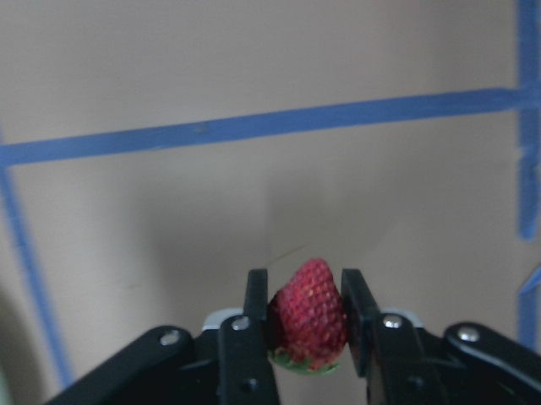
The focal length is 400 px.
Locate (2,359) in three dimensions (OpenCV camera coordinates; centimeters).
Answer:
(-14.8, 8.5, 21.0)

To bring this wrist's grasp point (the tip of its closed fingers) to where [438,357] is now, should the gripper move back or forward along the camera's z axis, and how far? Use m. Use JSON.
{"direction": "back", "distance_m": 0.056}

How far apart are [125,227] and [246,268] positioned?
60 millimetres

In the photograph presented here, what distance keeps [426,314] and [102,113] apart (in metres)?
0.175

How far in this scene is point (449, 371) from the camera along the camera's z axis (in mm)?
98

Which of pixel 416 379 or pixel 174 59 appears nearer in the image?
pixel 416 379

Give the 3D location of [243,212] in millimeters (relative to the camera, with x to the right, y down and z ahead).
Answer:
(-15, 5, 181)

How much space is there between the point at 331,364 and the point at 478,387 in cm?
5.4

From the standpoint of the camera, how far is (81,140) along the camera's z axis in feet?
0.585

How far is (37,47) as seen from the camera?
170mm

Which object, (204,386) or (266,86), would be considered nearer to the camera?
(204,386)

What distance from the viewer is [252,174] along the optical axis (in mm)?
177

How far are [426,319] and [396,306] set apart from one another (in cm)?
1.6

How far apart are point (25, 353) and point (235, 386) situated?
0.183 meters

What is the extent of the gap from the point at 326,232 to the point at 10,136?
151mm

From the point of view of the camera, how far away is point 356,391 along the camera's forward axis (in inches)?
7.90

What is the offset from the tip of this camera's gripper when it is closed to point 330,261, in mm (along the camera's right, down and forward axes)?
(14, -11, 25)

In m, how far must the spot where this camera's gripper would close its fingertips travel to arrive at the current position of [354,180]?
0.055

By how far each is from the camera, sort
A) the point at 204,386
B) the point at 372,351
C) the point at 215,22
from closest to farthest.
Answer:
the point at 204,386 < the point at 372,351 < the point at 215,22

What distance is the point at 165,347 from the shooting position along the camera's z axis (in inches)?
4.05

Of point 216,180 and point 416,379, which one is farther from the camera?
point 216,180

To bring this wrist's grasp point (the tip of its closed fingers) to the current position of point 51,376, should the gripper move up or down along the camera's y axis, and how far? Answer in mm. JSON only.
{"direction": "down", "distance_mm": 56}

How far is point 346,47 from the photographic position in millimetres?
161

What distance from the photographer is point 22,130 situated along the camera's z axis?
0.179m

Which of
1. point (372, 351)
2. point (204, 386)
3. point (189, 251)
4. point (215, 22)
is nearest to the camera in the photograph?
point (204, 386)

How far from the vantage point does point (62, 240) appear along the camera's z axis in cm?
19.1

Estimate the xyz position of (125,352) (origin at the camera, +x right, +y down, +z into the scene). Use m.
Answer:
(-0.039, 0.039, 0.101)
